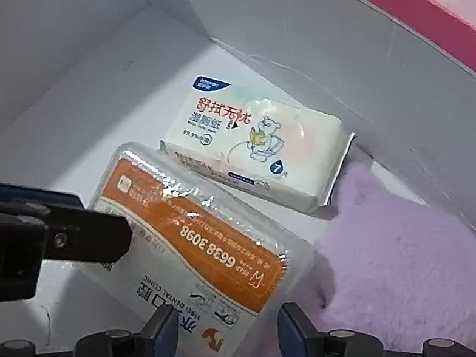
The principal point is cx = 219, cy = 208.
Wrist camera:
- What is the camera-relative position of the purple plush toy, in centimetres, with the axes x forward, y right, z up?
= (17.3, 6.8, -2.1)
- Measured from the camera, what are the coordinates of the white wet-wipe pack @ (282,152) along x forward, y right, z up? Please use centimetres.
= (19.1, 2.2, 2.8)
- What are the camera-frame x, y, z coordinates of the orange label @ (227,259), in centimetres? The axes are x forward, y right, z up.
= (15.7, 0.0, -1.4)
